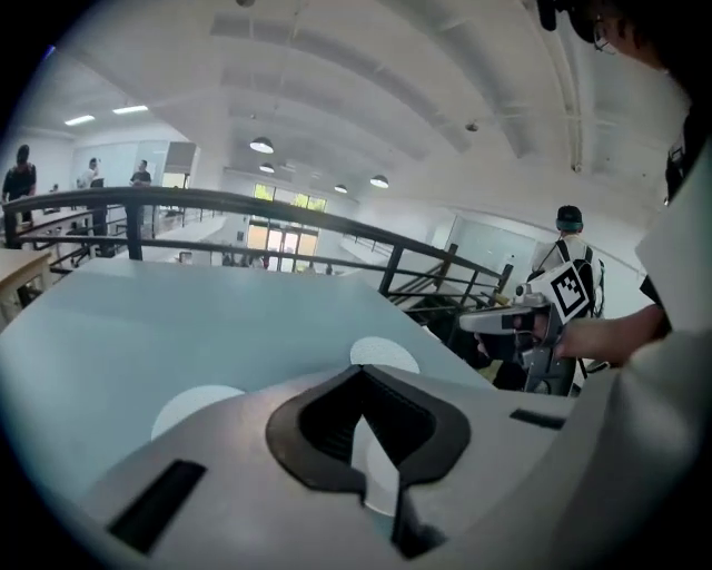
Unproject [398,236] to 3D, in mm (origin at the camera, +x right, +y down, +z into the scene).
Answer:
(256, -289, 1009)

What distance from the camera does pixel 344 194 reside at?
671.8 centimetres

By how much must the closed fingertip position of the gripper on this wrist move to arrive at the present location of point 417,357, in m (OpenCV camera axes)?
(0.146, 0.139, 0.288)

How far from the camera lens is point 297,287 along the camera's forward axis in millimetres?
566

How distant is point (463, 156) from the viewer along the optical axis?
10.741ft

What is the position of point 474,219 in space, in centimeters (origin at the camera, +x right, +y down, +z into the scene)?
(374.0, -202.4, 458.2)

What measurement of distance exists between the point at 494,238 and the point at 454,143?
9.953 ft

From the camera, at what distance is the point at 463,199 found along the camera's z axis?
3.43 meters

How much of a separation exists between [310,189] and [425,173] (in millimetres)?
4239

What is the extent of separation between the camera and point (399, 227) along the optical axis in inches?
206.09

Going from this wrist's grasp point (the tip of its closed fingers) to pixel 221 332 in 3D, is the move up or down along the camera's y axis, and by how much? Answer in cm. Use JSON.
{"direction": "down", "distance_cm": 4.7}

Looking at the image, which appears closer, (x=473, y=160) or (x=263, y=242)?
(x=473, y=160)

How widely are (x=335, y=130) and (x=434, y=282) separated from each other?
4.79 metres

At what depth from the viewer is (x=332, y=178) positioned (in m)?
5.99

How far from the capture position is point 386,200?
570.8cm

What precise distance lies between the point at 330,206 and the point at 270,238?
290.9 cm

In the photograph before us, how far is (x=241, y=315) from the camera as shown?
34.9 centimetres

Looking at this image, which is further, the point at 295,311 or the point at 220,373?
the point at 295,311

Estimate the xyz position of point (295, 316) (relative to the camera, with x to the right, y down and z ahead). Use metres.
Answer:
(-0.160, 0.087, 0.416)

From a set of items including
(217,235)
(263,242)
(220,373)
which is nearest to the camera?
(220,373)

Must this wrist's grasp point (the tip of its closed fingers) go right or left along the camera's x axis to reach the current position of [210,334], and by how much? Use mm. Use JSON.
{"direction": "left", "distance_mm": 299}

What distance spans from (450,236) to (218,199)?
19.303ft

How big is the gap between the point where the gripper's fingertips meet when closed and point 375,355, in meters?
0.27

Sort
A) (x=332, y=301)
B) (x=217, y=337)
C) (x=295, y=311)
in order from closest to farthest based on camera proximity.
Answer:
1. (x=217, y=337)
2. (x=295, y=311)
3. (x=332, y=301)

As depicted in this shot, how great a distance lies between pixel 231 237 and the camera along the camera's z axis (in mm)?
5593

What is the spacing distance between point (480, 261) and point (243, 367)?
606.2cm
